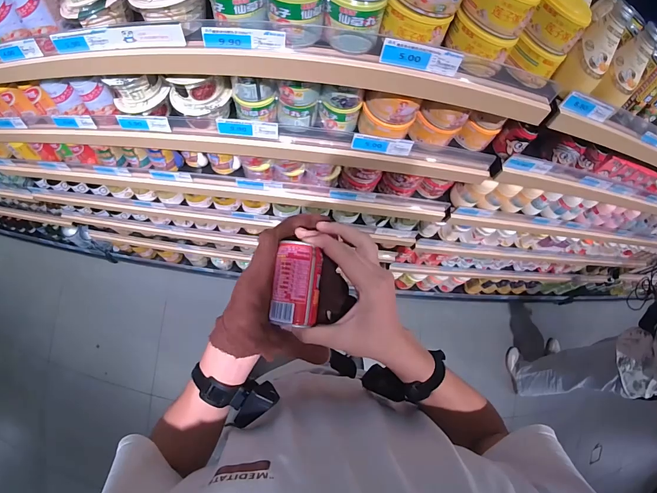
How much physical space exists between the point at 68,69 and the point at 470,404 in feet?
2.46

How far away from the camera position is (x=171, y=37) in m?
0.33

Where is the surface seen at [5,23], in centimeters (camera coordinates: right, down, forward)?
(-41.5, -28.5, 25.8)

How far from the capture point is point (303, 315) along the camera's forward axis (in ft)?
1.20

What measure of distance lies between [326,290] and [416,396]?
0.19 meters

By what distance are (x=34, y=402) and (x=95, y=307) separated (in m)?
0.58

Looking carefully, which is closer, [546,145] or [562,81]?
[562,81]

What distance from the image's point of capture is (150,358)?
1.43 m

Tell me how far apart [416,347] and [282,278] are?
7.24 inches

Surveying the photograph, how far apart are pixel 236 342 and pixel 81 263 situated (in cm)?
160.9

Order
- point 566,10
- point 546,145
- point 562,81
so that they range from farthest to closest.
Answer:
point 546,145
point 562,81
point 566,10

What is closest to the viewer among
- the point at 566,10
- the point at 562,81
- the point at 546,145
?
the point at 566,10

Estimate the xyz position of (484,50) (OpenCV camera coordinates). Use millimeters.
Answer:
(189, -218, 347)

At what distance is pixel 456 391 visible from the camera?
42.0 cm

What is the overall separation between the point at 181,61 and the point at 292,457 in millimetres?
479

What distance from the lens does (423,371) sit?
40.8 centimetres

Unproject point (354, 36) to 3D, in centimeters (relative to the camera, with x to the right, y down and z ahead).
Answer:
(3.4, -22.6, 34.7)

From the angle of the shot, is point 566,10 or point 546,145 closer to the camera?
point 566,10

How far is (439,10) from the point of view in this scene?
308mm

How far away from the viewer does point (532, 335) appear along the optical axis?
1638 mm

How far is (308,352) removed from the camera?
444mm

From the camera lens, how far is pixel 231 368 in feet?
1.29
